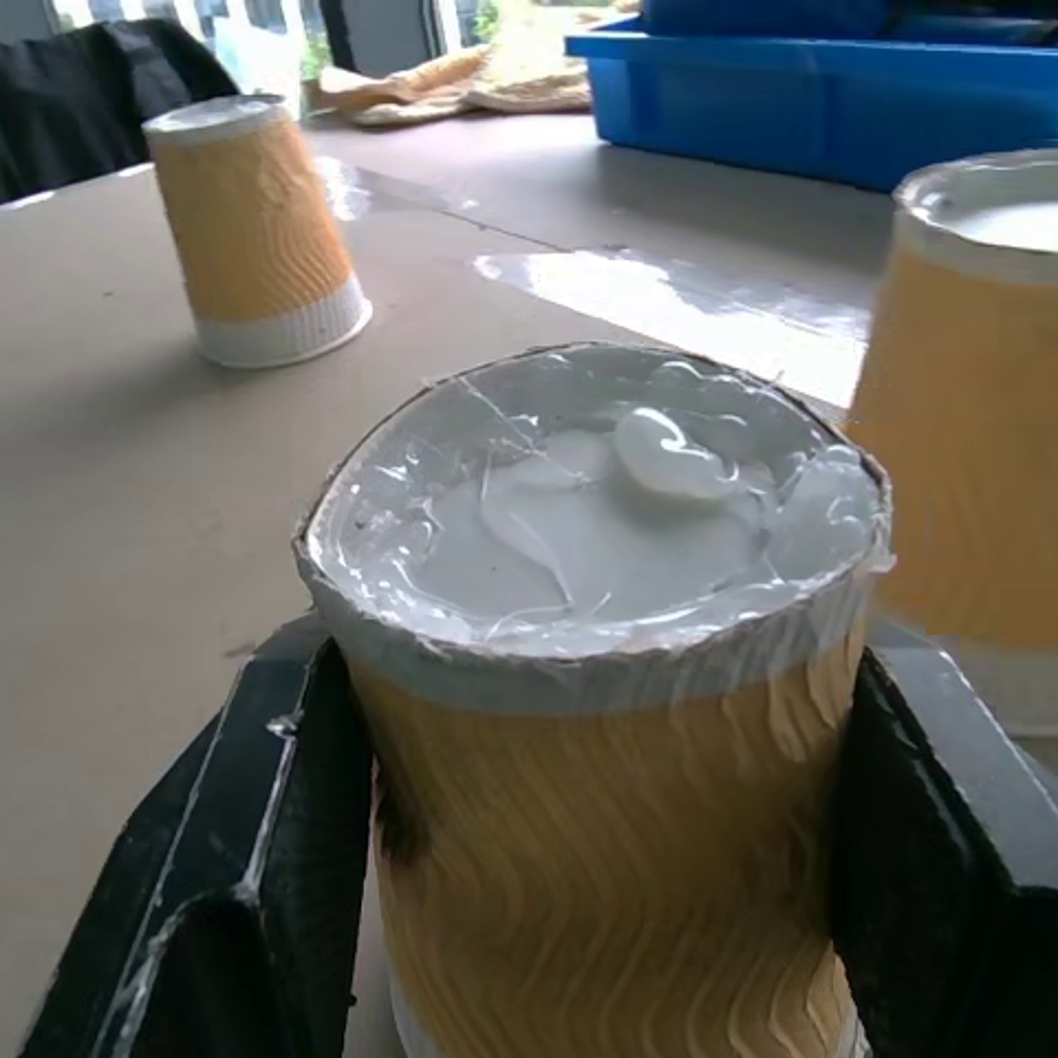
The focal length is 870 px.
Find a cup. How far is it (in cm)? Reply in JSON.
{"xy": [607, 759], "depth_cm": 6.6}
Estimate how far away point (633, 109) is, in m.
0.485
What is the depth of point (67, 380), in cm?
34.6
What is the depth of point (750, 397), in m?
0.089
